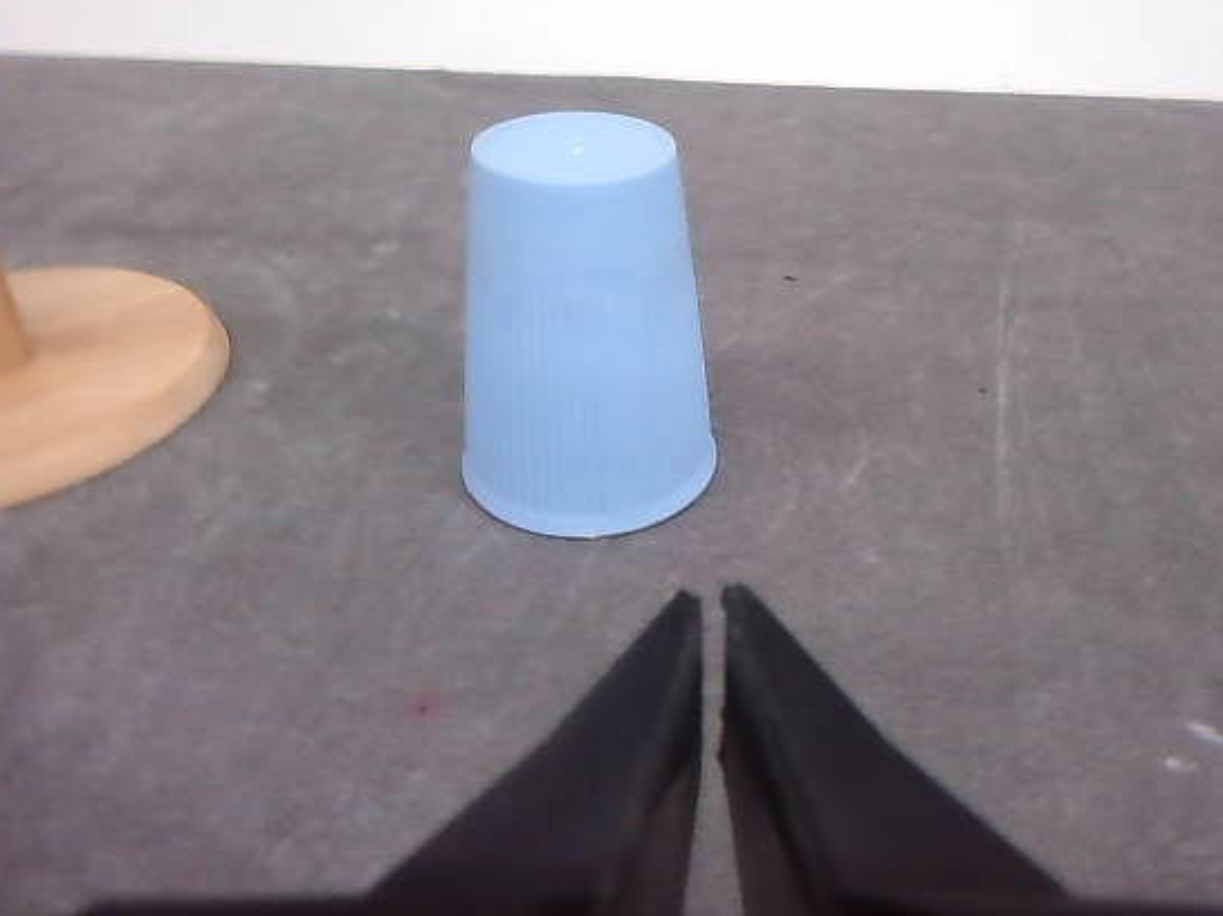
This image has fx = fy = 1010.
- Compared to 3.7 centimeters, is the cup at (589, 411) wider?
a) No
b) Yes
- b
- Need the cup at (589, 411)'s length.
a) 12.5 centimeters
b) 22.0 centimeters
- a
